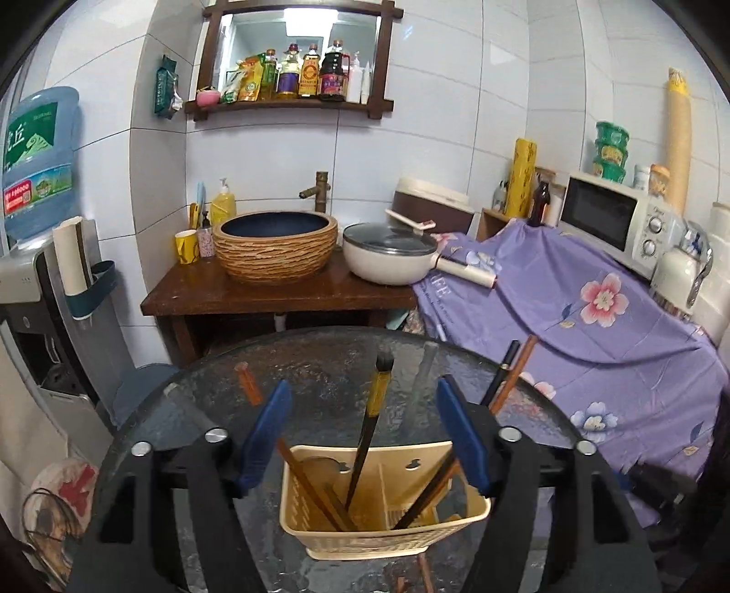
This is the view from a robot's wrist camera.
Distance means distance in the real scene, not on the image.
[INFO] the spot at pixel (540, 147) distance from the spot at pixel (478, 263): 78.7 cm
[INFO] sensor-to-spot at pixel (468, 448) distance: 8.0 cm
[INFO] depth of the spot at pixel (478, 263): 74.6 cm
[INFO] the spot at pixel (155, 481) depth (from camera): 5.2 cm
